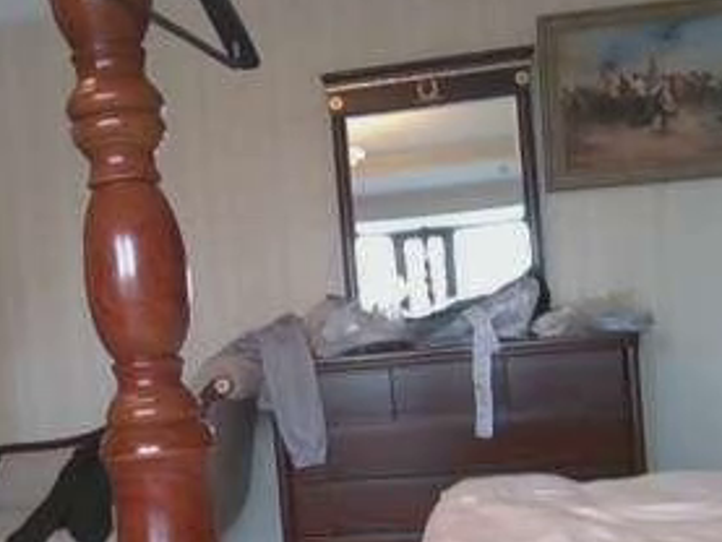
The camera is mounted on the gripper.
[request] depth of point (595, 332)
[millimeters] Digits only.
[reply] 3268
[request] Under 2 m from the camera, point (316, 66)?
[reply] no
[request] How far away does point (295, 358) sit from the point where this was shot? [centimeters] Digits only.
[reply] 332
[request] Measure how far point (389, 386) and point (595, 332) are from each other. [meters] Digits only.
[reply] 0.66
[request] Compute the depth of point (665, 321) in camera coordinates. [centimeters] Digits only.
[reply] 372
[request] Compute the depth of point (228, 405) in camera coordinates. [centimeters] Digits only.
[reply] 318
